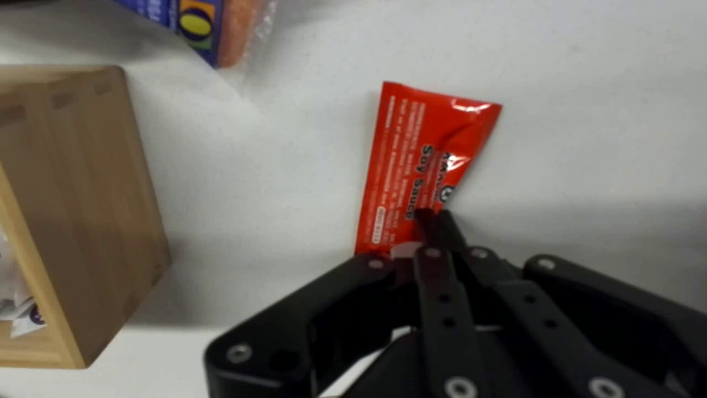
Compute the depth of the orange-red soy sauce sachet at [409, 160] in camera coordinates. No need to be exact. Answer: 6 inches.
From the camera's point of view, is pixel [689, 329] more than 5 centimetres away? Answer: Yes.
